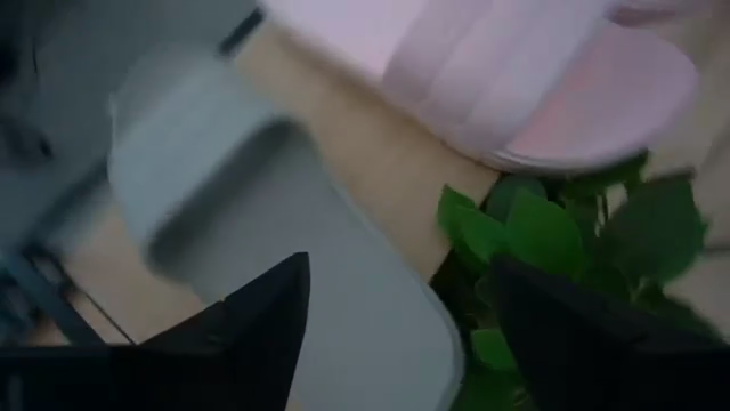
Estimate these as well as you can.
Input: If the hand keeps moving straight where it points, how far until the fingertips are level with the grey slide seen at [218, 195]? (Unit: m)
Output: 0.089m forward.
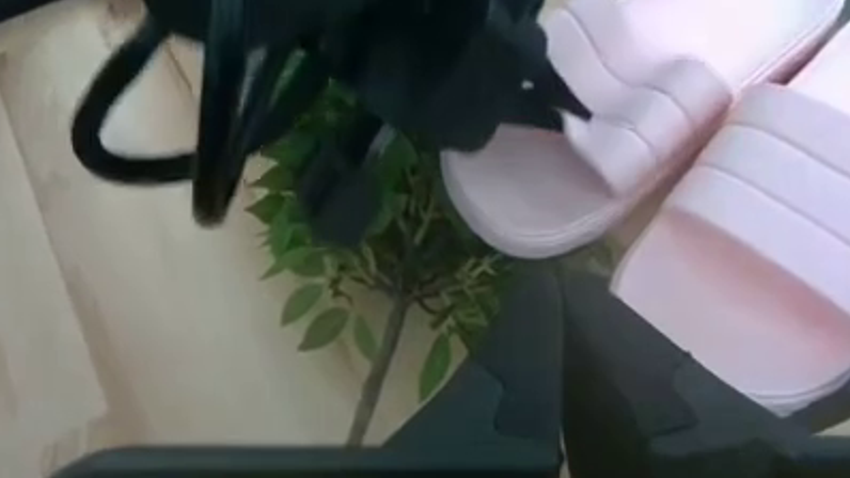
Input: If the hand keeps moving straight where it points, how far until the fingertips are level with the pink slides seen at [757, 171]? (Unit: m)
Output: 0.160m forward.
